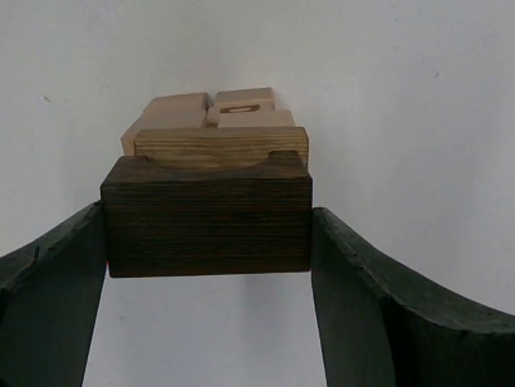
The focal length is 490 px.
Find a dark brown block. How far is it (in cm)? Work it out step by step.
Pixel: (175, 223)
Opposite edges: (104, 218), (309, 211)
Span in pixels = √((309 - 104)² + (218 - 211)²) = 205 px
Real span ≈ 5.8 cm
Distance from the camera = focal length · real span / span in pixels = 490 · 5.8 / 205 = 13.9 cm
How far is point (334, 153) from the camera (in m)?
0.274
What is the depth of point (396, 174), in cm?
27.6
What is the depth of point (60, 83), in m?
0.268
